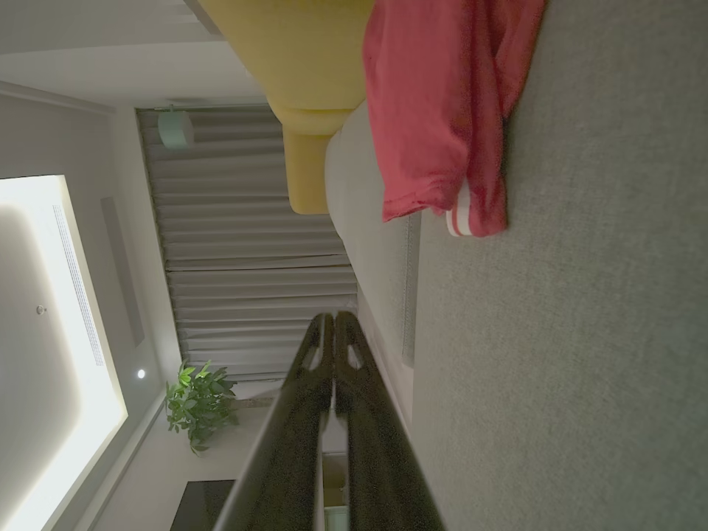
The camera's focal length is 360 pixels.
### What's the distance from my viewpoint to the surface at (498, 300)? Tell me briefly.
0.2 m from the camera.

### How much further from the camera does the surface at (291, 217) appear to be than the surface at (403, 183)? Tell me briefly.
By about 3.5 m.

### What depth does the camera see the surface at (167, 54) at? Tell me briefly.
Somewhere near 1.7 m.

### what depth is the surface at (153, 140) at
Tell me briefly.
3.4 m or so.

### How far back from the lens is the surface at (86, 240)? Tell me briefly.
2.9 m or so.

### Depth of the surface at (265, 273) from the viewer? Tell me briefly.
Roughly 3.8 m.

